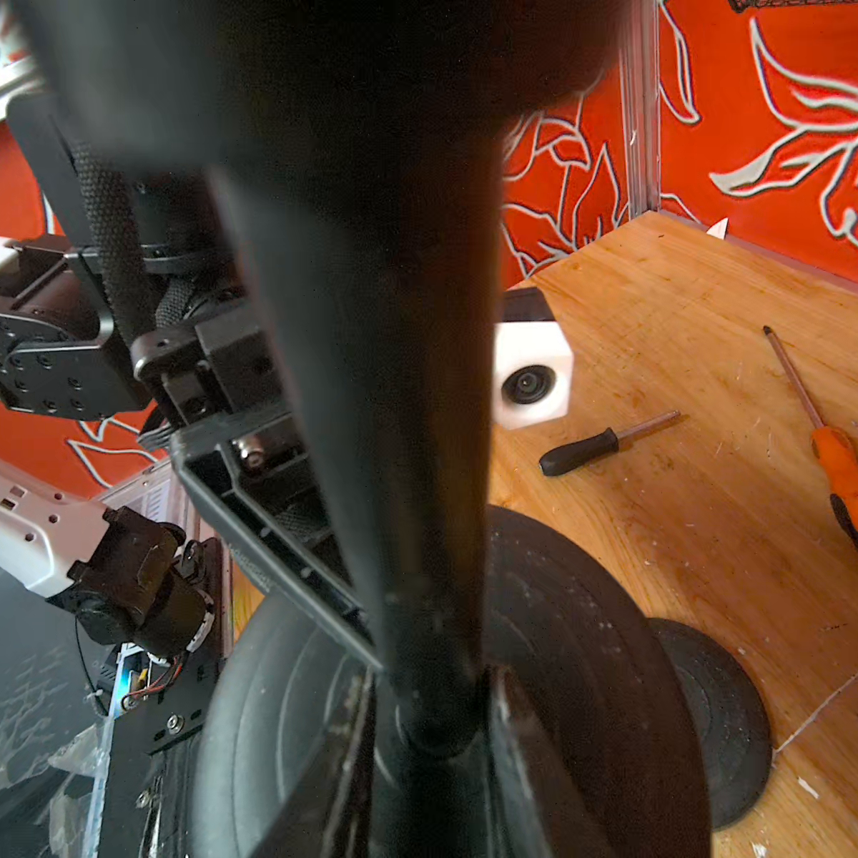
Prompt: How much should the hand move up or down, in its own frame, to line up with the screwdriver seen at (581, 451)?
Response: 0.145 metres down

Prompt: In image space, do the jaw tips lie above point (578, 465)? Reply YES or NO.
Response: NO

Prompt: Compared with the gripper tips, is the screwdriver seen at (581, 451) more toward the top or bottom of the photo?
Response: top

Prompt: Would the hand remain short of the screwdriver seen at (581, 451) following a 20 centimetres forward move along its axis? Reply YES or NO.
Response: YES

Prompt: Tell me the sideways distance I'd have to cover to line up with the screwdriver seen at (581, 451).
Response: 0.142 metres right

